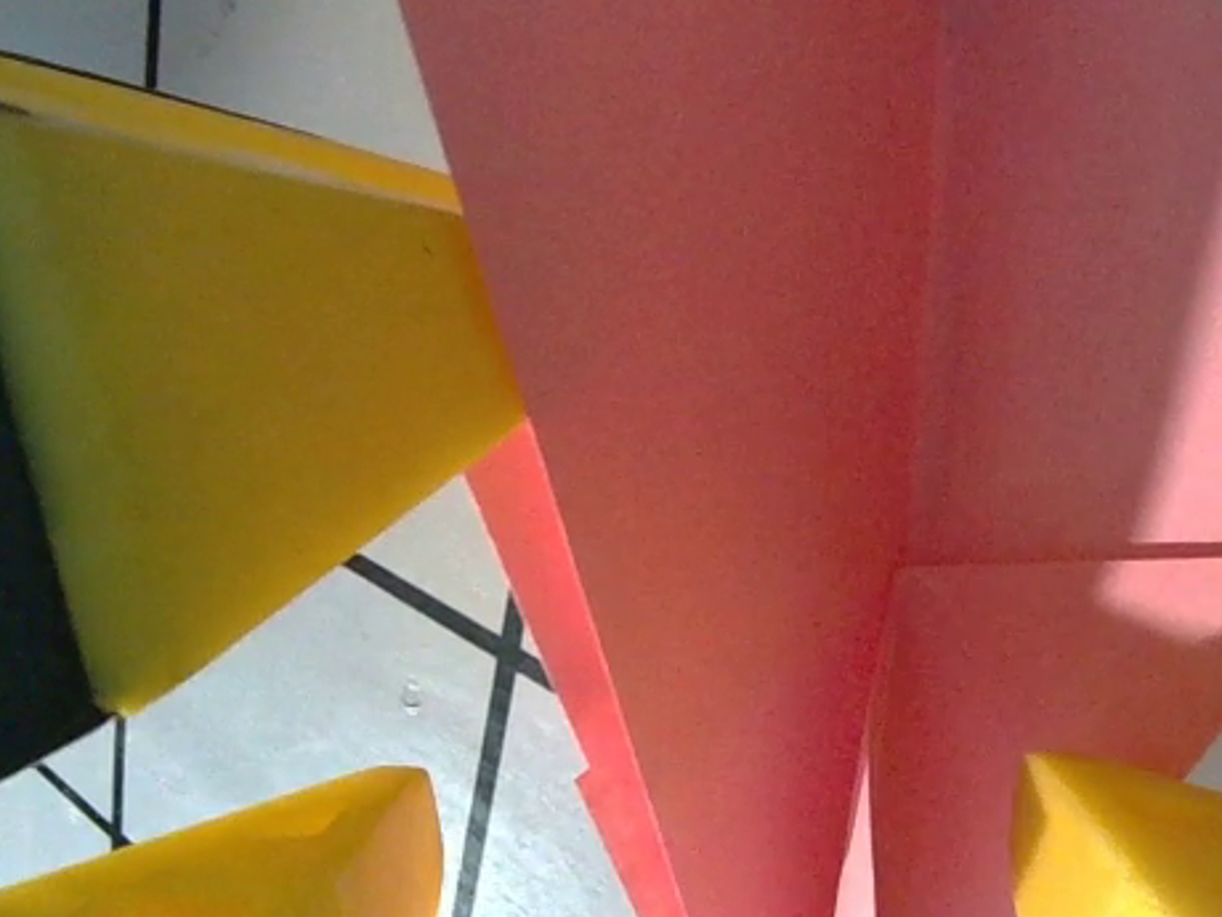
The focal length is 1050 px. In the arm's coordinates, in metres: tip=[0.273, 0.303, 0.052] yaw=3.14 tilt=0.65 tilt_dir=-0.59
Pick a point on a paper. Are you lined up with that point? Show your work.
Paper: pixel (875, 437)
Going straight down, the gripper lands at: (872, 692)
Error right in the picture ≈ 0.004 m
Error up in the picture ≈ 0.031 m
Picture right, in the arm's axes = (cos(yaw), sin(yaw)) = (cos(3.14), sin(3.14)) = (-1.000, 0.002)
Picture up, in the arm's axes = (-sin(yaw), cos(yaw)) = (-0.002, -1.000)
Move = error right · picture right + error up · picture up = 0.004 · (-1.000, 0.002) + 0.031 · (-0.002, -1.000) = (-0.004, -0.031) m
Target = tip + move = (0.273, 0.303) + (-0.004, -0.031) = (0.269, 0.272) m
Length of the move = √((-0.004)² + (-0.031)²) = 0.031 m
Lined up (within 0.02 m)? 0.031 ≥ 0.02, so no
